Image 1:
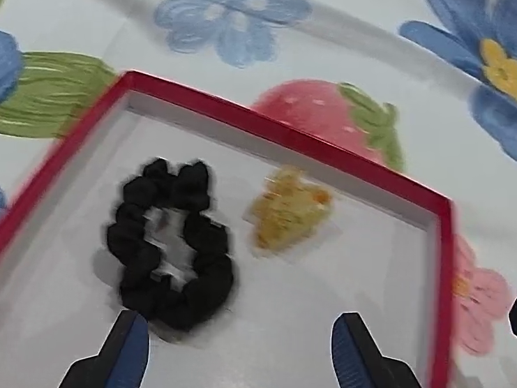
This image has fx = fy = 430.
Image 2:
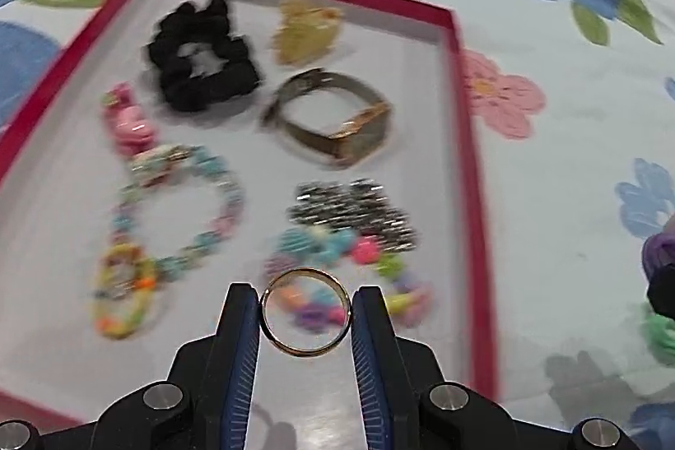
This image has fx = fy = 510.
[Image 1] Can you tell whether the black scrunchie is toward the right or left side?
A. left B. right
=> A
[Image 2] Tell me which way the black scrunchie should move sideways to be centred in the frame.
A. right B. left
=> A
